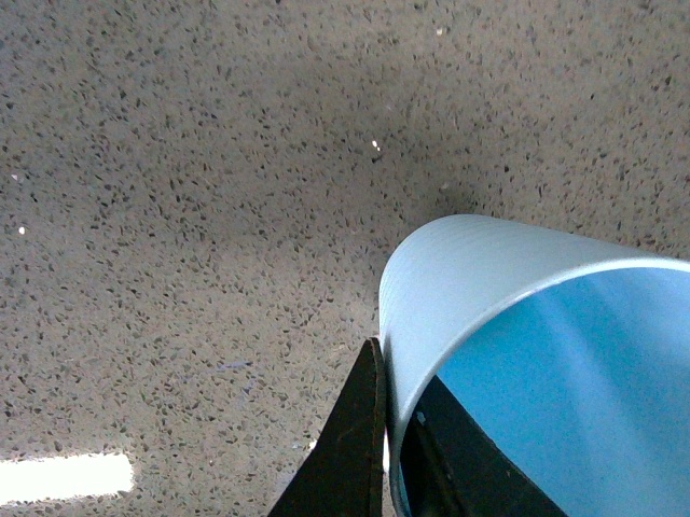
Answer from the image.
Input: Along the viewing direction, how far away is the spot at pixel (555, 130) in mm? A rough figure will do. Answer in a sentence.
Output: From where the picture was taken, the spot at pixel (555, 130) is about 169mm away.
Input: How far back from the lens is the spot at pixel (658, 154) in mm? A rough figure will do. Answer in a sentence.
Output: From the viewpoint of this photo, the spot at pixel (658, 154) is 172mm away.
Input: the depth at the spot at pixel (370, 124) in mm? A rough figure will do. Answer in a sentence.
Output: The estimated depth of the spot at pixel (370, 124) from the camera is 164mm.
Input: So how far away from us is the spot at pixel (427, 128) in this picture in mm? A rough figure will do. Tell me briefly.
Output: The camera depth at the spot at pixel (427, 128) is 166mm.
